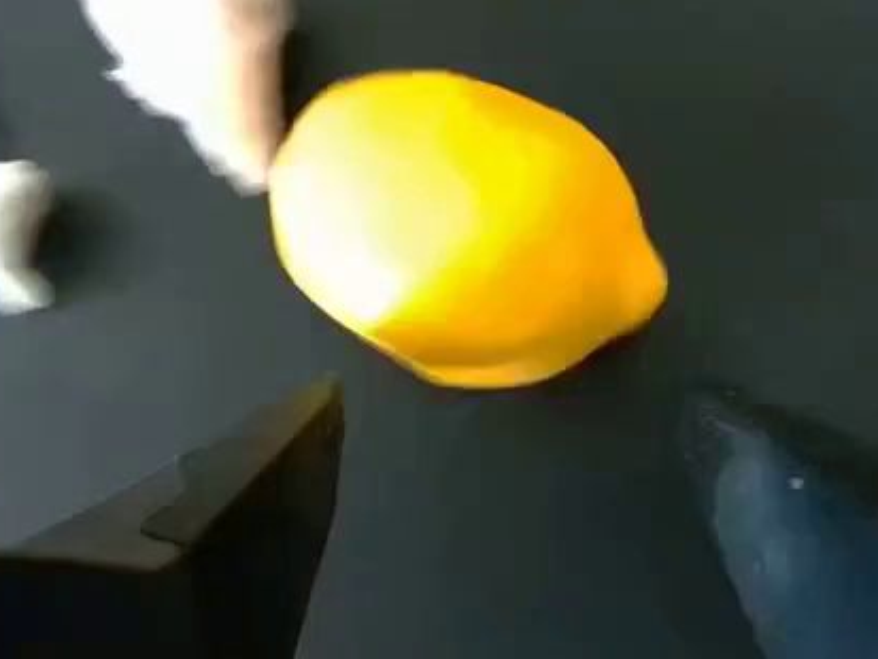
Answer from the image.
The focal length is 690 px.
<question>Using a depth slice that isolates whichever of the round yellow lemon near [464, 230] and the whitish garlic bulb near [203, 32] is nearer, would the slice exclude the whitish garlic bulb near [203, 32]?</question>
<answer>yes</answer>
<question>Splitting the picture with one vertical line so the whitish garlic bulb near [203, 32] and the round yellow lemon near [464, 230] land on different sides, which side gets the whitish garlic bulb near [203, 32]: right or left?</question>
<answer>left</answer>
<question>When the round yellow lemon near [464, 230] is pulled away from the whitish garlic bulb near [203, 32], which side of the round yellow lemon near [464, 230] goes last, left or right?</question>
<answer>left</answer>
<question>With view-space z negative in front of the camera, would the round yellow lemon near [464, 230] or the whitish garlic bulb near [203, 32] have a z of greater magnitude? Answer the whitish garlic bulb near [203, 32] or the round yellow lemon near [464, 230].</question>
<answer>the whitish garlic bulb</answer>
